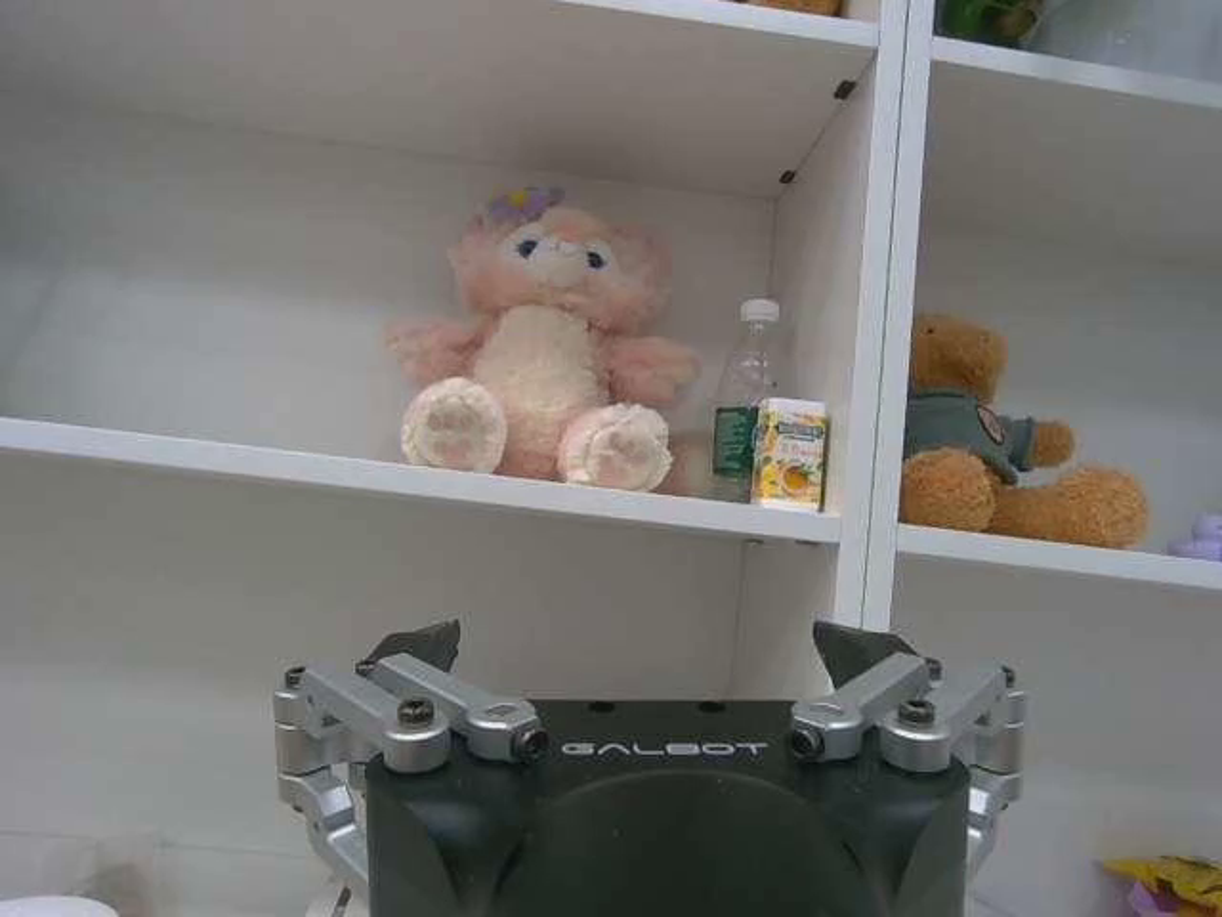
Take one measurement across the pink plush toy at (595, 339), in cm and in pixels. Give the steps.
Real span: about 19.9 cm
Edges: (443, 322), (690, 350)
Span in the image = sqrt((690 - 443)^2 + (350 - 322)^2) = 249 px
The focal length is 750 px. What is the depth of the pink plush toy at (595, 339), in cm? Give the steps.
Distance = focal length * real span / span in the image = 750 * 19.9 / 249 = 59.9 cm
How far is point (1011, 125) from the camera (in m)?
0.58
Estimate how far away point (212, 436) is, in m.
0.69
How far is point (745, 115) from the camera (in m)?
0.61
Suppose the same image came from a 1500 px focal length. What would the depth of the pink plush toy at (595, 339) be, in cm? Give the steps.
Distance = focal length * real span / span in the image = 1500 * 19.9 / 249 = 119.9 cm
